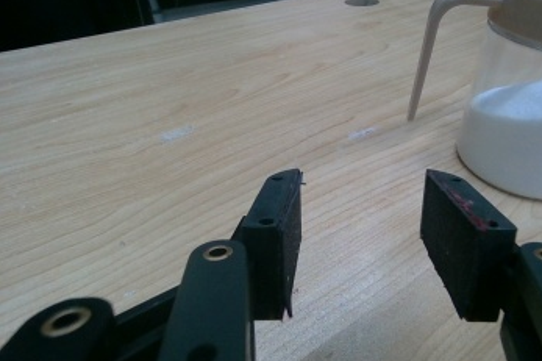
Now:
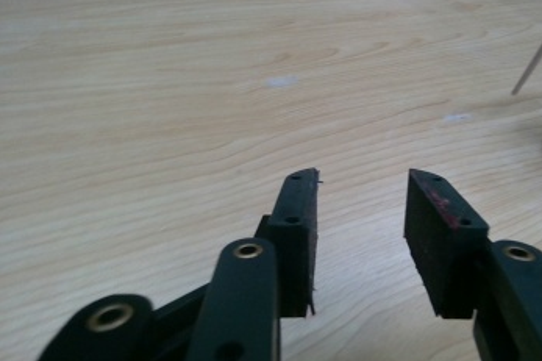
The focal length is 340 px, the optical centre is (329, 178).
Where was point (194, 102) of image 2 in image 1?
[76, 175]
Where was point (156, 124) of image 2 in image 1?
[28, 209]
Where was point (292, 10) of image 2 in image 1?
[192, 59]
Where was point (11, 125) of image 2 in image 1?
out of view
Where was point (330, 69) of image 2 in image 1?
[229, 111]
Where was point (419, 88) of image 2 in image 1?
[322, 111]
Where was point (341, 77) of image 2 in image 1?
[241, 116]
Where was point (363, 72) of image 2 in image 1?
[264, 107]
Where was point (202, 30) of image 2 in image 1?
[92, 97]
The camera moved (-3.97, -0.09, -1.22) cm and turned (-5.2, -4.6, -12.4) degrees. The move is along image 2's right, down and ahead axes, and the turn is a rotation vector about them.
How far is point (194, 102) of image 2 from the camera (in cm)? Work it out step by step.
Same point in image 1: (76, 175)
Lens distortion: small
With the camera's turn undone = (76, 175) rotated by (5.2, 4.6, 12.4) degrees = (123, 96)
Disparity in x = 123 − 194 = -71 px
Pixels from centre = 123 − 329 = -206 px
Depth = (focal length × move right − pixels from centre × move ahead) ÷ disparity = (340 × (-3.97) − (-206) × (-1.22)) ÷ (-71) = (-1349.8 − 251.32) ÷ (-71) = -1601.12 ÷ (-71) = 22.6 cm
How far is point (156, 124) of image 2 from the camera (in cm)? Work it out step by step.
Same point in image 1: (28, 209)
Lens distortion: small
With the camera's turn undone = (28, 209) rotated by (5.2, 4.6, 12.4) degrees = (76, 119)
Disparity in x = 76 − 156 = -80 px
Pixels from centre = 76 − 329 = -253 px
Depth = (focal length × move right − pixels from centre × move ahead) ÷ disparity = (340 × (-3.97) − (-253) × (-1.22)) ÷ (-80) = (-1349.8 − 308.66) ÷ (-80) = -1658.46 ÷ (-80) = 20.7 cm
